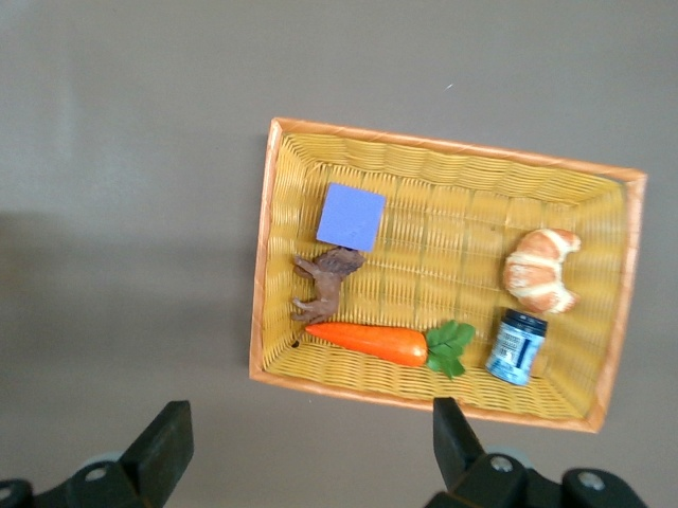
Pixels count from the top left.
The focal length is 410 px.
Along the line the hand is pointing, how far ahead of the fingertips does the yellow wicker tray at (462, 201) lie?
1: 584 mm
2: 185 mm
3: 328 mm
3: 328 mm

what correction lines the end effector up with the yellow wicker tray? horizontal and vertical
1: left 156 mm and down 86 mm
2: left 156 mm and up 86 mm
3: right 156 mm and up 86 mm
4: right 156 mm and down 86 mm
3: right 156 mm and up 86 mm

